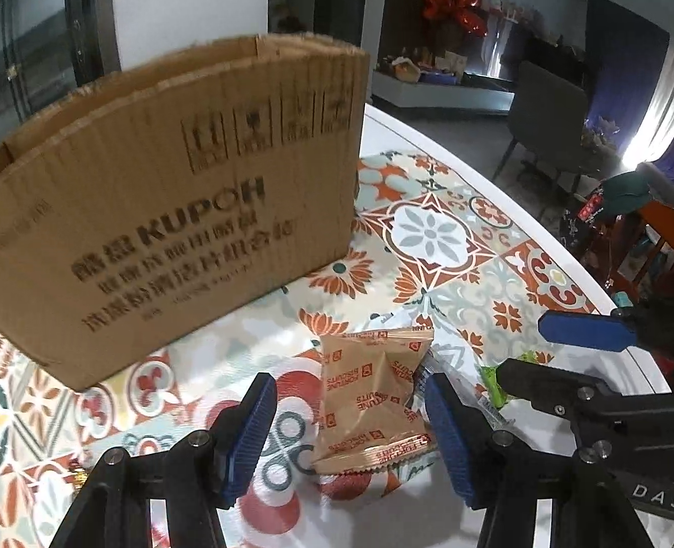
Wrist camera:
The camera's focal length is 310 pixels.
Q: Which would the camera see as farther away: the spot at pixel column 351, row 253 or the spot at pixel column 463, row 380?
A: spot at pixel column 351, row 253
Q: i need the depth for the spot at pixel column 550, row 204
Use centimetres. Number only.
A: 151.1
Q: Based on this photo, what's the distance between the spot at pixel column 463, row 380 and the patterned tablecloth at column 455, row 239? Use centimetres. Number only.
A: 13.6
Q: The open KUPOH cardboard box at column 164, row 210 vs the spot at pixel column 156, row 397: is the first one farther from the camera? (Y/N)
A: N
